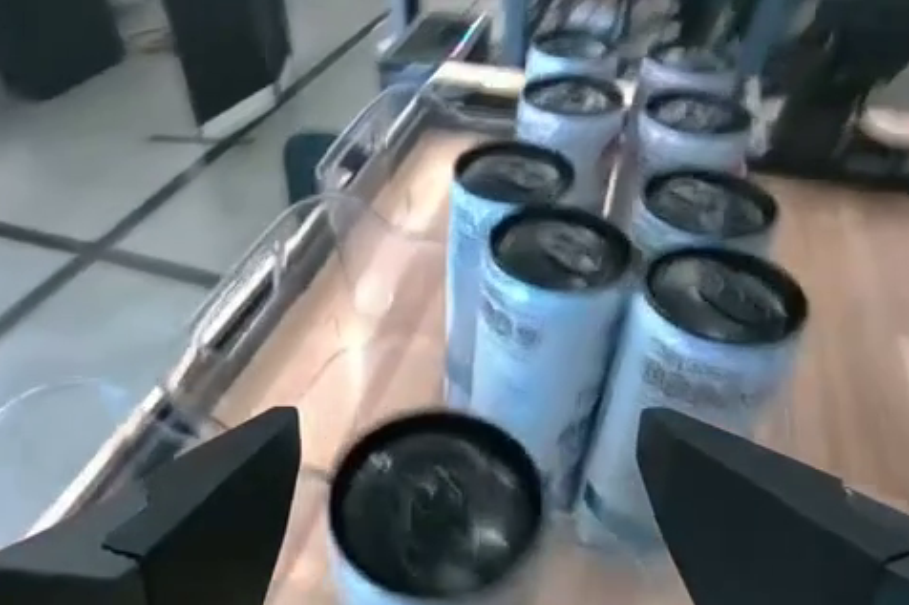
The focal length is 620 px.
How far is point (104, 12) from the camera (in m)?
3.057
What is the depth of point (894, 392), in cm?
37.7
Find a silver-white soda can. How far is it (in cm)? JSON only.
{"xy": [568, 115], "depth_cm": 31.4}
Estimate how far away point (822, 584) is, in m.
0.065
